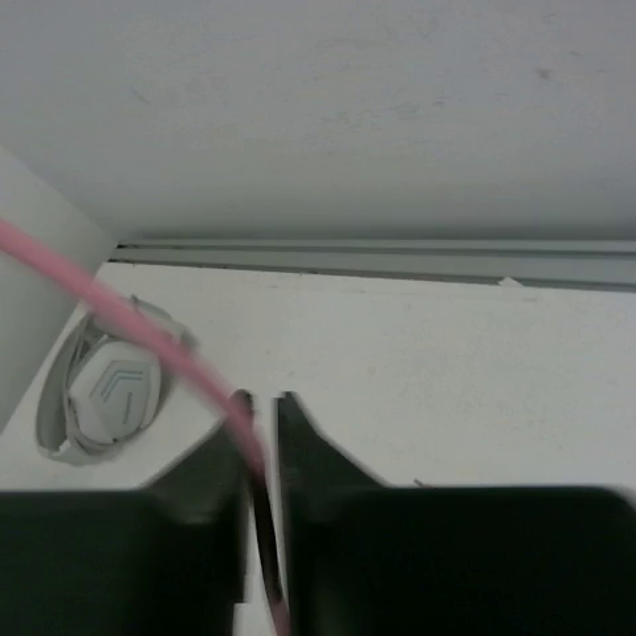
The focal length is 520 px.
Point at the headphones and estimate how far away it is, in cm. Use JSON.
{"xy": [104, 390], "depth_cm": 52.7}
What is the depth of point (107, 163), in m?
0.71
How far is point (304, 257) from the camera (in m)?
0.61
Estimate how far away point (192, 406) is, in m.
0.56
